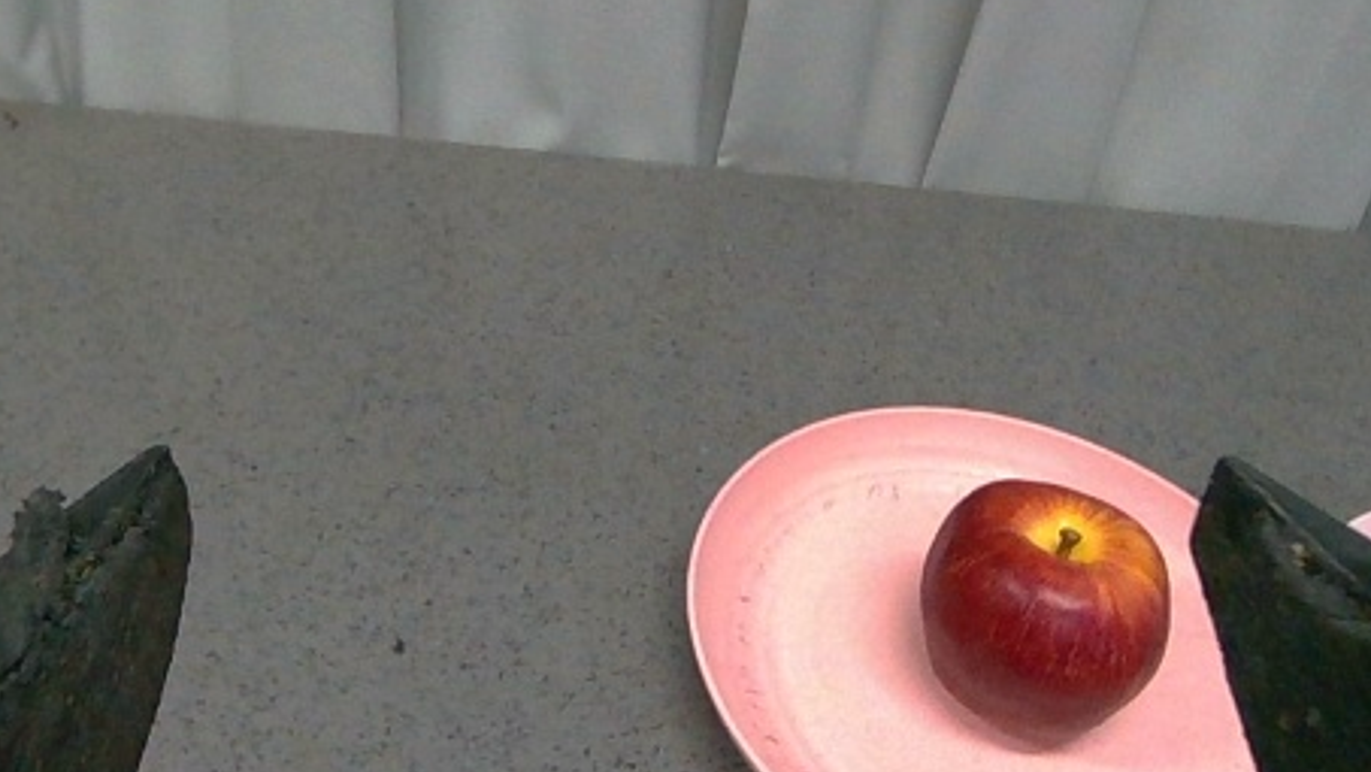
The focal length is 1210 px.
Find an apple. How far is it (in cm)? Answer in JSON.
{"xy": [1045, 585], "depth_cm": 37.7}
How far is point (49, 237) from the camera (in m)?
0.65
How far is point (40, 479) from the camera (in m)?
0.50
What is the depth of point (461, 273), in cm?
63.5
